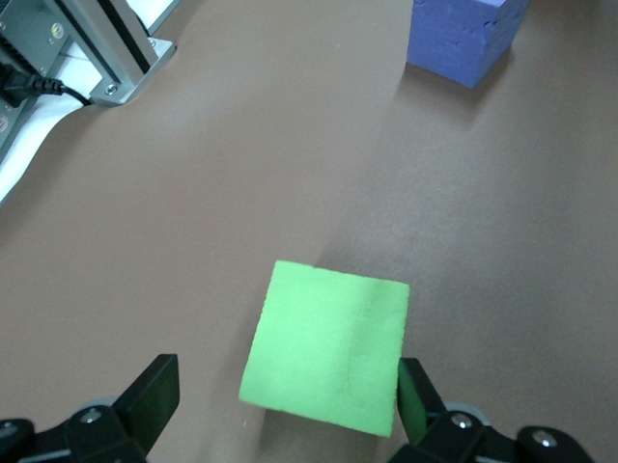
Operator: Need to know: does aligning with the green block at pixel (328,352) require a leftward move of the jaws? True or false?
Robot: false
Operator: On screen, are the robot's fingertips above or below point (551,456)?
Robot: above
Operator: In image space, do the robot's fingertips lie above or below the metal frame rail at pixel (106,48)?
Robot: below
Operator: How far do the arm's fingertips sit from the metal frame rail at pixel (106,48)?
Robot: 28.9 cm
